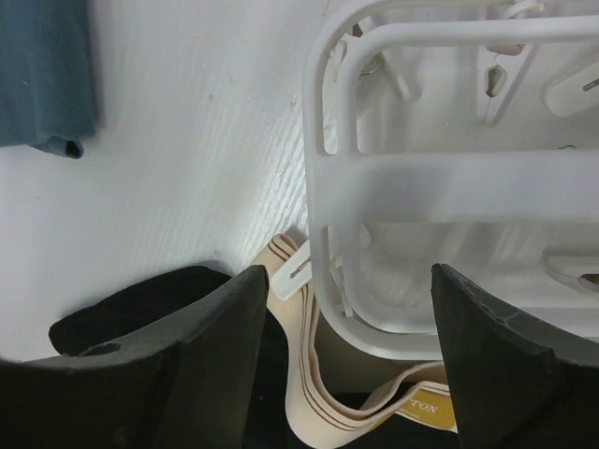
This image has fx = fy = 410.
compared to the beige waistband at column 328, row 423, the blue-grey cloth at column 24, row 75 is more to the left in this shot.
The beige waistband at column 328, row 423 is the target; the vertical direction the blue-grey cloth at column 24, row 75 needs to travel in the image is down.
